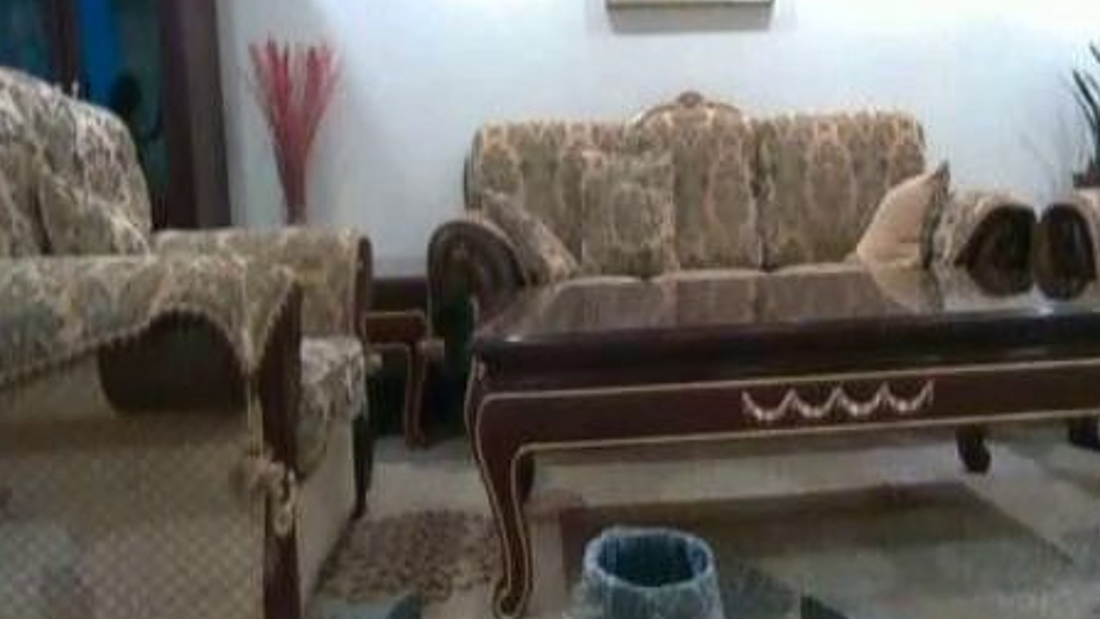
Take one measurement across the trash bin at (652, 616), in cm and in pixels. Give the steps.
Physical span ≈ 23.3 cm
Endpoints: (580, 616), (723, 616)
Span in pixels = 723 - 580 = 143 px
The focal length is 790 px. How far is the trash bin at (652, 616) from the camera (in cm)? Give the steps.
Distance = focal length × physical span / span in pixels = 790 × 23.3 / 143 = 128.7 cm
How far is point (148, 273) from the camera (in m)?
1.359
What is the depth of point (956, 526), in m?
2.159
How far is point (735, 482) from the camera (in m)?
2.551
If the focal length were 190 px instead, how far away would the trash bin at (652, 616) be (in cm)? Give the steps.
Distance = focal length × physical span / span in pixels = 190 × 23.3 / 143 = 31.0 cm
